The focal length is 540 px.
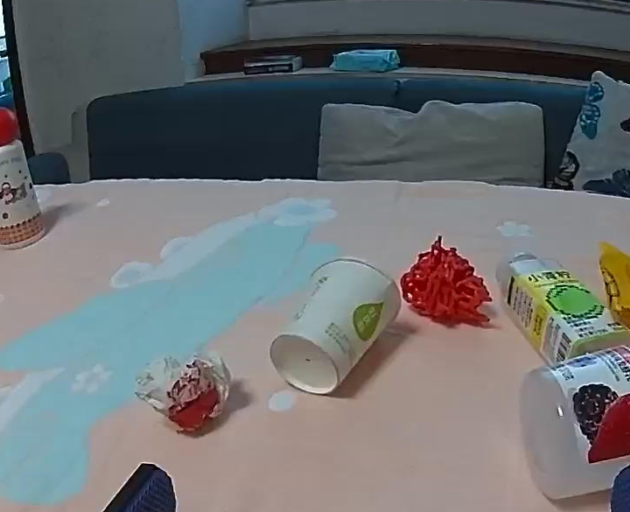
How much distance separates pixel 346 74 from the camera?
1.515m

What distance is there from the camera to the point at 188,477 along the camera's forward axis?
0.988 feet

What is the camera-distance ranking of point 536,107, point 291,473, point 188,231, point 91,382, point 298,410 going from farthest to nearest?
point 536,107
point 188,231
point 91,382
point 298,410
point 291,473

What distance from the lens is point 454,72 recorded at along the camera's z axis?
59.22 inches

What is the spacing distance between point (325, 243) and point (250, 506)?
342mm

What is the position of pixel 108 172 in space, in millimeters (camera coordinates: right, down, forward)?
(-702, -291, 1726)

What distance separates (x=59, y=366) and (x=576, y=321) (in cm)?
41.2

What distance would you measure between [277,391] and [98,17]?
1810 mm

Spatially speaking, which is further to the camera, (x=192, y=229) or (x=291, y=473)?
(x=192, y=229)

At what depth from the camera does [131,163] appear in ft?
5.522

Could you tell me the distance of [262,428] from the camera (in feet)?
1.098

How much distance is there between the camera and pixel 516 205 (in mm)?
633

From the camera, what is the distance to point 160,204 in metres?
0.750

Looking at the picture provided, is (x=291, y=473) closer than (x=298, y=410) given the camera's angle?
Yes

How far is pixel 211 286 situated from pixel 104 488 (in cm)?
25.1

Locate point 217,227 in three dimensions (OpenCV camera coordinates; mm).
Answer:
(-118, -36, 647)

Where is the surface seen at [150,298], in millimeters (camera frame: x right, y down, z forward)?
(-162, 39, 511)

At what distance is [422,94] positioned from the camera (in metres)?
1.401

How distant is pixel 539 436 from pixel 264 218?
18.22 inches

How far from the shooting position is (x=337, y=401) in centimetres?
35.2

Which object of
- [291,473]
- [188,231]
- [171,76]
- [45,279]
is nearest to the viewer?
[291,473]

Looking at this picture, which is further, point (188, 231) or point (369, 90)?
point (369, 90)

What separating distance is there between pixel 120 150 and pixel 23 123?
683mm
